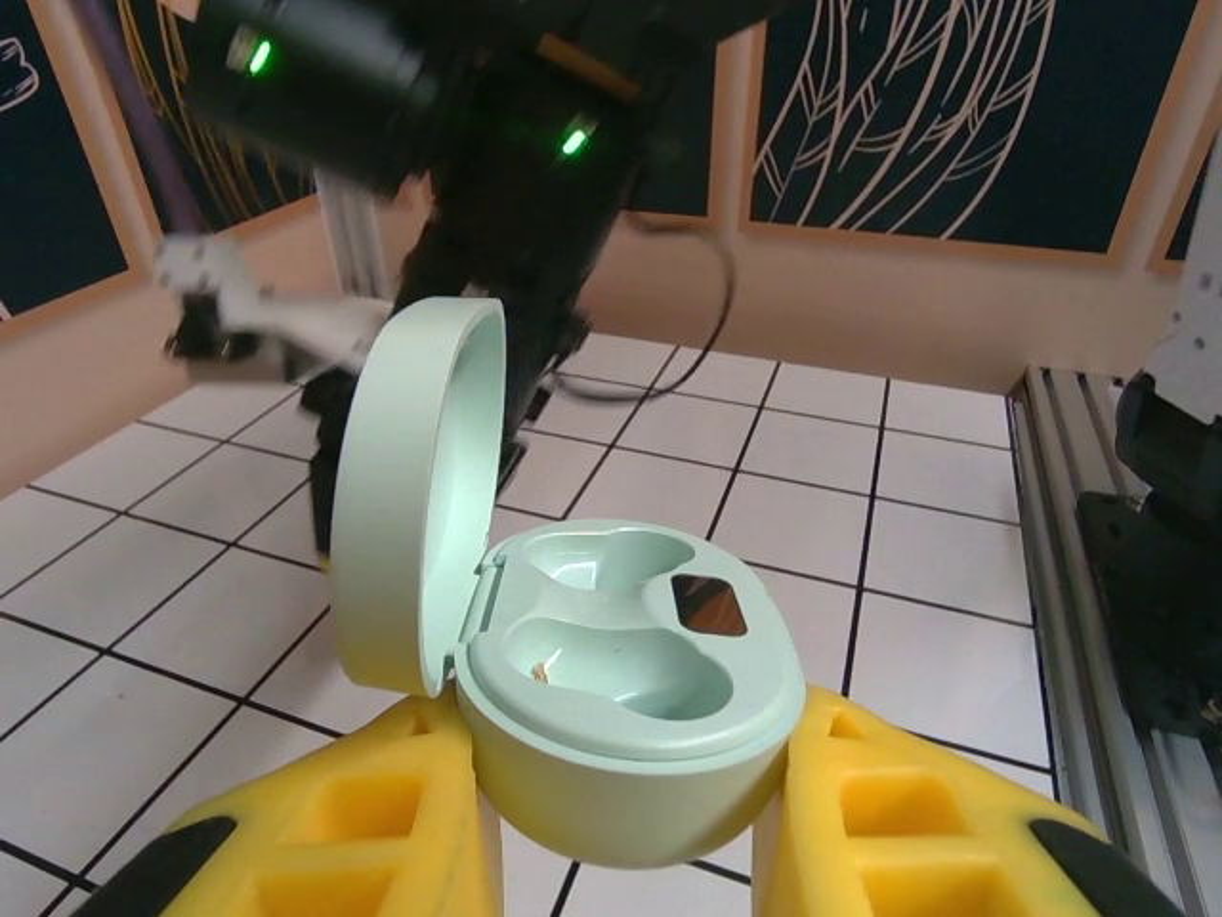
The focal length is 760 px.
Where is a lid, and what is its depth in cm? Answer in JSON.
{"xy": [421, 488], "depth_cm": 6.3}
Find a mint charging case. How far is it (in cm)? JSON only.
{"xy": [640, 660], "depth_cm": 8.8}
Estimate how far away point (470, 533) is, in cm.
10.6
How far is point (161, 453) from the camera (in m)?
0.60
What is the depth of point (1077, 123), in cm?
59.6
